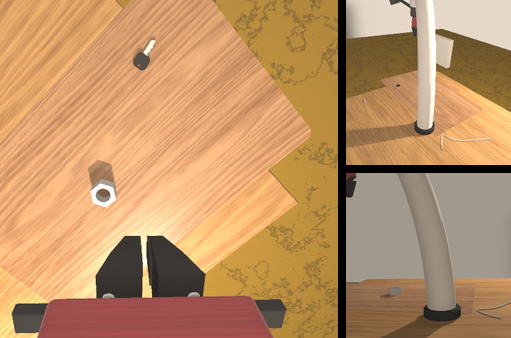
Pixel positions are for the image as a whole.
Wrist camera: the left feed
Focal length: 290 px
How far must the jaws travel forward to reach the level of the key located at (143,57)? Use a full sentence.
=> Depth-wise, along the approach, the key located at (143,57) lies in front of the fingers by 31.7 cm.
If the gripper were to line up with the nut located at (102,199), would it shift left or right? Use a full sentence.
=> To grasp the nut located at (102,199), the jaws have to slide left.
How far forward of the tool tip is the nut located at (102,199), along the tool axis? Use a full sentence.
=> Ignoring sideways offset, the nut located at (102,199) is ahead of the fingertips along the gripper's axis by 30.7 cm.
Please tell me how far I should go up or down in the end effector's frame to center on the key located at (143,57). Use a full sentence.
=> The gripper-frame vertical offset from the gripper line to the key located at (143,57) comes out to 9.7 cm up.
